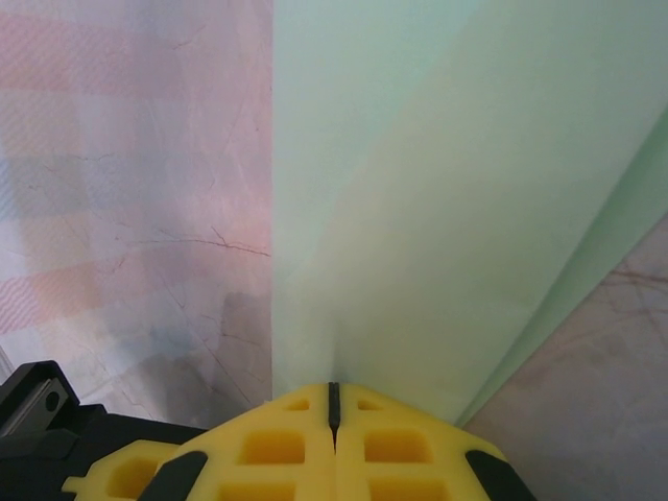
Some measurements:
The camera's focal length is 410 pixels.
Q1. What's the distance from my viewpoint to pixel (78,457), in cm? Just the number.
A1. 9.9

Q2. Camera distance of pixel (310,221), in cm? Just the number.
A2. 9.0

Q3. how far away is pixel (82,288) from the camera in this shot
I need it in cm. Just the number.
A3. 20.8

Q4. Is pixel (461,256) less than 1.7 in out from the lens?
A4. No

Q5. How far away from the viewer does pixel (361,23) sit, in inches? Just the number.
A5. 2.8

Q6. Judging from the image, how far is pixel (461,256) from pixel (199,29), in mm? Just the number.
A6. 84

